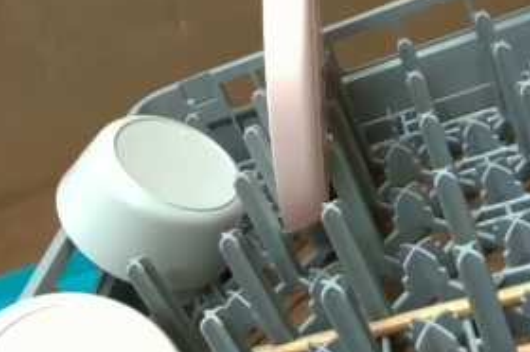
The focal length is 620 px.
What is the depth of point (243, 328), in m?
0.353
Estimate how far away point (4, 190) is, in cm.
72.4
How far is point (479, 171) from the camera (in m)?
0.385
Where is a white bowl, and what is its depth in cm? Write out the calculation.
Position in the image: (146, 197)
Opposite edges: (69, 172), (230, 228)
Span in the image = √((230 - 69)² + (228 - 172)²) = 170 px
Physical span ≈ 9.9 cm
Depth = focal length × physical span / span in the image = 620 × 9.9 / 170 = 36.1 cm
